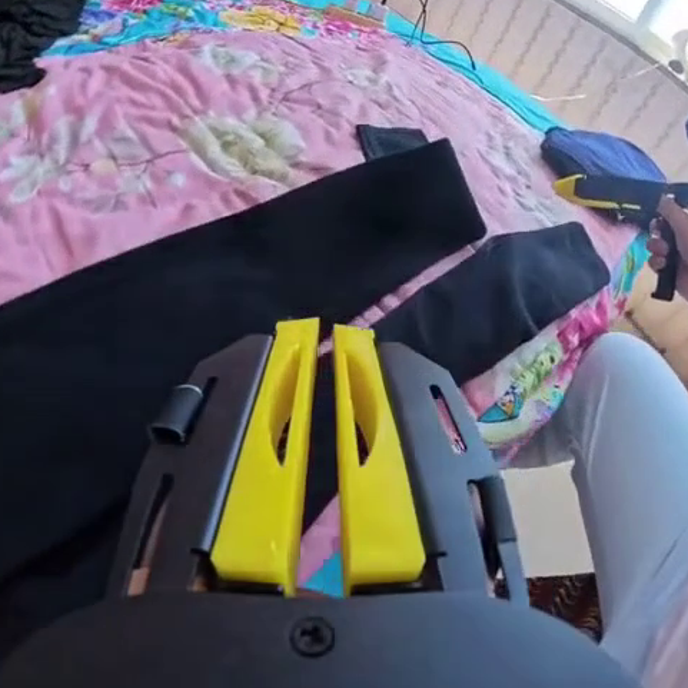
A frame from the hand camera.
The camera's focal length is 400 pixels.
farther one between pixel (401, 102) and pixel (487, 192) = pixel (401, 102)
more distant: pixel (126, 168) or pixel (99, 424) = pixel (126, 168)
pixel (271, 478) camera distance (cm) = 7.6
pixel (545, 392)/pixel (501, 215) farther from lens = pixel (501, 215)
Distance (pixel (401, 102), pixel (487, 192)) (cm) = 26.9
